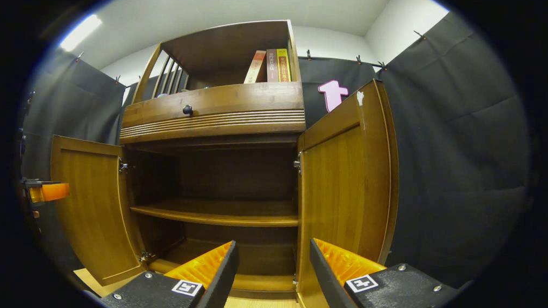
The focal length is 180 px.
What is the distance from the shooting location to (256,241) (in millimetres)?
788

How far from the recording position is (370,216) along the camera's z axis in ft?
0.423

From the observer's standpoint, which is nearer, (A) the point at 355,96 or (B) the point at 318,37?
(A) the point at 355,96

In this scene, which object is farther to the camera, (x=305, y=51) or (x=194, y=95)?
(x=305, y=51)

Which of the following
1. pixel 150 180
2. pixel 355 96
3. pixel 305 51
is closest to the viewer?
pixel 355 96

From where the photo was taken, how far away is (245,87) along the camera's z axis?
0.422 m

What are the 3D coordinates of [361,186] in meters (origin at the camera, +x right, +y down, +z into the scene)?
(0.086, 0.035, 0.152)

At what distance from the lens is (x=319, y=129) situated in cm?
26.6

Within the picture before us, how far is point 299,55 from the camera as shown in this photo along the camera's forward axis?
1127 mm

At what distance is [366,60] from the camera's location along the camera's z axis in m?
1.080

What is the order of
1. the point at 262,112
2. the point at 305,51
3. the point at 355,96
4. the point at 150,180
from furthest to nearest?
1. the point at 305,51
2. the point at 150,180
3. the point at 262,112
4. the point at 355,96

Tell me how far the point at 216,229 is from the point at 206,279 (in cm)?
85.1

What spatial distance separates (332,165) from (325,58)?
125.4 centimetres

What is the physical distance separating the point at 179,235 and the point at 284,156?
2.457 ft

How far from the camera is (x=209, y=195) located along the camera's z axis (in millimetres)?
787

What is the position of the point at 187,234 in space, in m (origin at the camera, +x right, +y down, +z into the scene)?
(-0.483, 0.511, 0.791)

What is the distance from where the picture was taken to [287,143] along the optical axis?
1.452ft

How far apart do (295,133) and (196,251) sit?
767mm

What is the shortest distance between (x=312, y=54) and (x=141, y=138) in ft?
4.363

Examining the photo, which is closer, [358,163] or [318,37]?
[358,163]

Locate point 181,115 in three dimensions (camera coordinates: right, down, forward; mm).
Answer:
(-246, -120, 406)

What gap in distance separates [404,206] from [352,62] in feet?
3.925

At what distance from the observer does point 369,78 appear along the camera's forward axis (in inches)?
39.89
